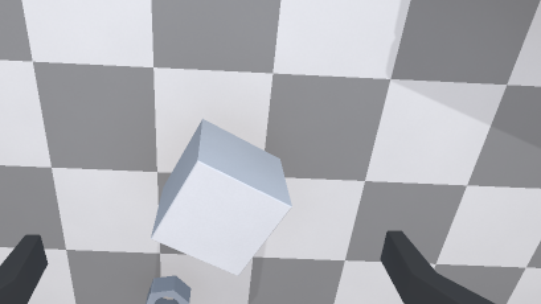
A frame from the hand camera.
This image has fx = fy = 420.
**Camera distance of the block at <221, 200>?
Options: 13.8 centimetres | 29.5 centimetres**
13.8 centimetres

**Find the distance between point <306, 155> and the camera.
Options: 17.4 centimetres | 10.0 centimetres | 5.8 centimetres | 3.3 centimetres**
17.4 centimetres

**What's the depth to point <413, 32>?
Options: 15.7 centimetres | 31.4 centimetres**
15.7 centimetres

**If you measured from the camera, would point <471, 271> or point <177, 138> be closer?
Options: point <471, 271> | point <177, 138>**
point <177, 138>

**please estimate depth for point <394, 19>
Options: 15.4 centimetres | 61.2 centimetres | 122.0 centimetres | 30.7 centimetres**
15.4 centimetres

